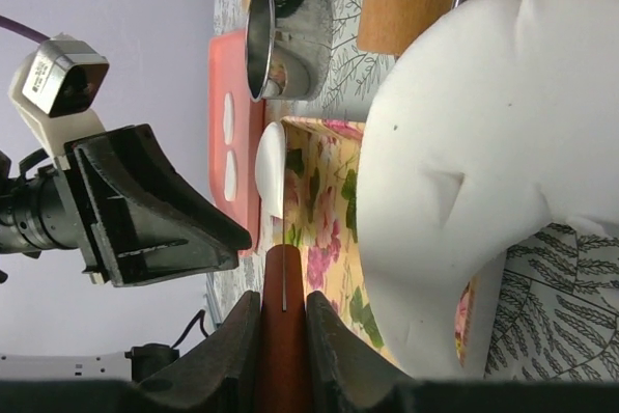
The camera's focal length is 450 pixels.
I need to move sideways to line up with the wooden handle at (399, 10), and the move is 3.6cm to the right.
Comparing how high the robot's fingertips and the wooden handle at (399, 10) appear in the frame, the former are lower.
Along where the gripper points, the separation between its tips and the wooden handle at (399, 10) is 6.3cm.
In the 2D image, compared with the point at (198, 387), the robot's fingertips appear higher.
